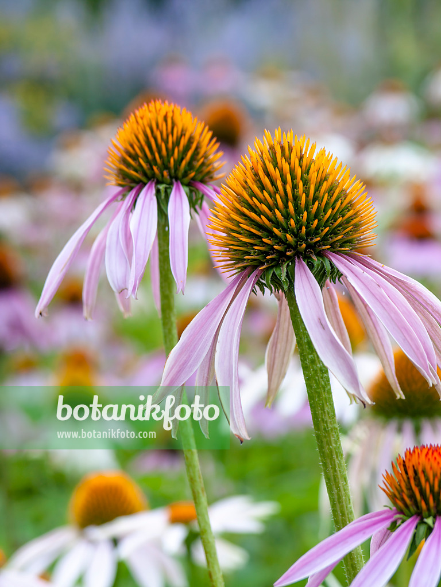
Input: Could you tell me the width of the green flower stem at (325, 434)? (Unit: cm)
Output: Approx. 0.5 cm
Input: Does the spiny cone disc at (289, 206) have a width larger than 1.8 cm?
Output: Yes
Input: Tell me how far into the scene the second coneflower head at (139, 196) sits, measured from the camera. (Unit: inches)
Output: Approx. 10.7 in
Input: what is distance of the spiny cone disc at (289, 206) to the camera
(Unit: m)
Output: Approx. 0.237 m
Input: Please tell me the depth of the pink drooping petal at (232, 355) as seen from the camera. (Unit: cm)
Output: Approx. 21.9 cm
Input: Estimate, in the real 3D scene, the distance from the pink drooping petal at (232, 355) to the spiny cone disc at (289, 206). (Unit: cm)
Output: Approx. 4.2 cm
